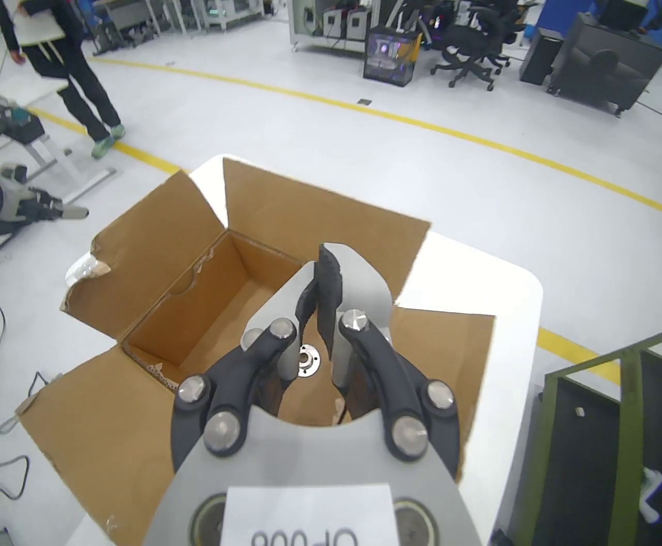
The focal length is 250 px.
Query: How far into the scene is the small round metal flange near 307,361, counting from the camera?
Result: Around 45.5 centimeters.
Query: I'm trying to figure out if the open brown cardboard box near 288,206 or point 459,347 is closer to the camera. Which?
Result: Point 459,347.
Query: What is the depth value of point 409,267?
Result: Around 30.9 centimeters.
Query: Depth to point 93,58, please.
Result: Around 355.8 centimeters.
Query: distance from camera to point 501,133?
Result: Around 195.2 centimeters.
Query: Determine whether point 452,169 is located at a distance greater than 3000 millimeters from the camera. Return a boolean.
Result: False
